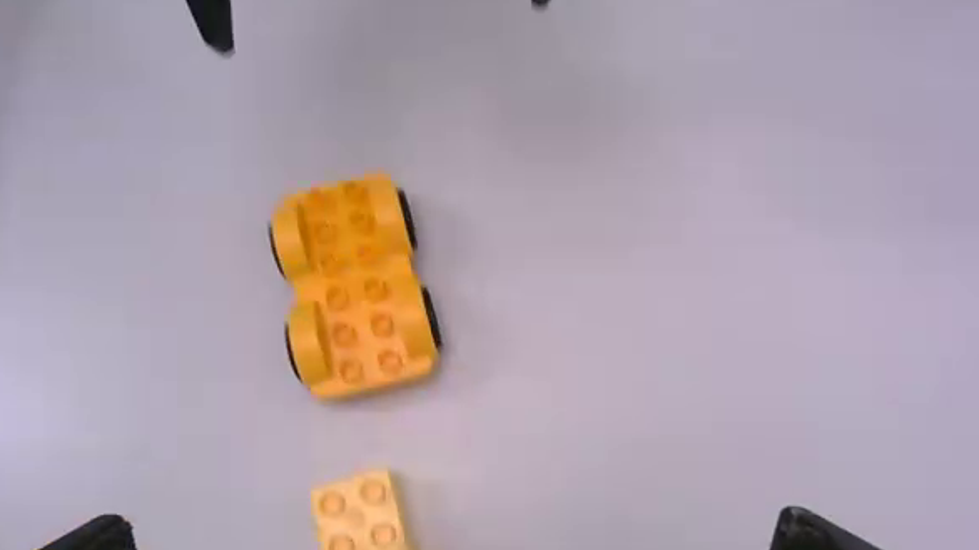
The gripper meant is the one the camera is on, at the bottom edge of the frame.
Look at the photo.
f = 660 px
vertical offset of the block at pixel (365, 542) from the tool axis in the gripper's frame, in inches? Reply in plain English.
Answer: The gripper should go 4.3 inches down.
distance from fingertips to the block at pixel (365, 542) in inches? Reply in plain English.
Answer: The block at pixel (365, 542) is 6.2 inches away.
